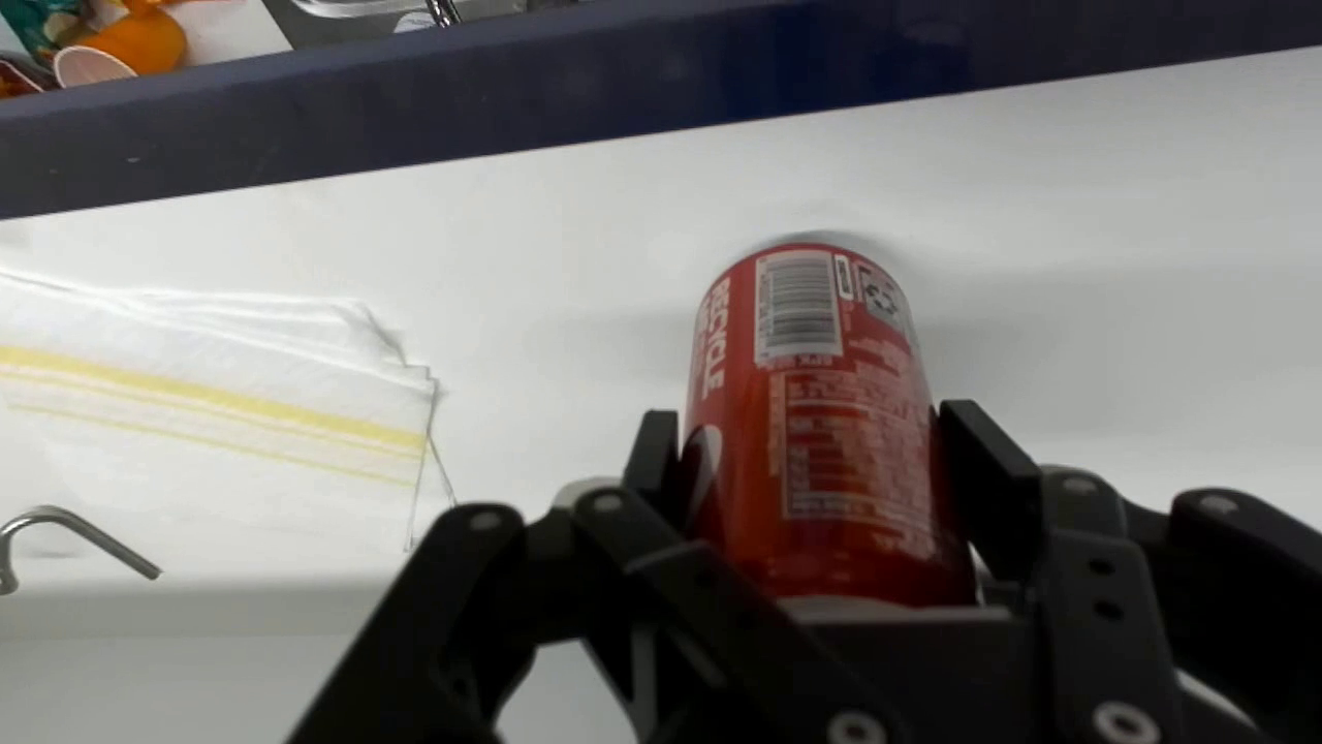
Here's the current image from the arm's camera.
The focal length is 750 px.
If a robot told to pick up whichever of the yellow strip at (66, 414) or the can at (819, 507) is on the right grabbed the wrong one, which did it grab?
The yellow strip.
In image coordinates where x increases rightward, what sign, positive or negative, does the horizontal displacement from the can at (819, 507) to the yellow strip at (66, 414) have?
Negative.
